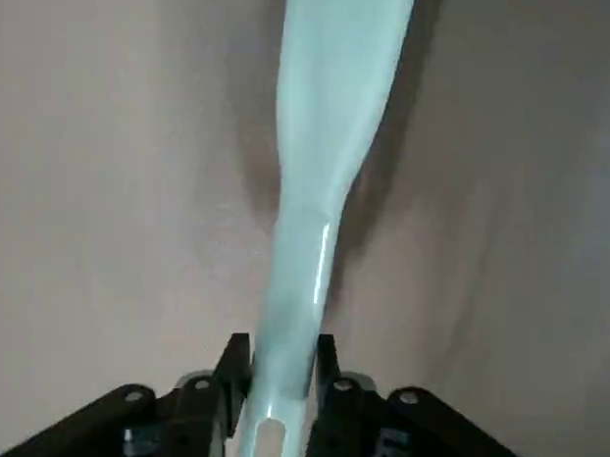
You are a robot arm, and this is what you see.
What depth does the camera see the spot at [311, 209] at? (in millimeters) approx. 137 mm
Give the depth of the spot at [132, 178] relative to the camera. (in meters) approx. 0.193 m
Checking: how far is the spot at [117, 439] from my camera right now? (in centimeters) approx. 9.5 cm
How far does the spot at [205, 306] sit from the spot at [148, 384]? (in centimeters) approx. 7.6 cm
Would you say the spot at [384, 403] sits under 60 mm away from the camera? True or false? false
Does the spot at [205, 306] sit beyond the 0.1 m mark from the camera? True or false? true
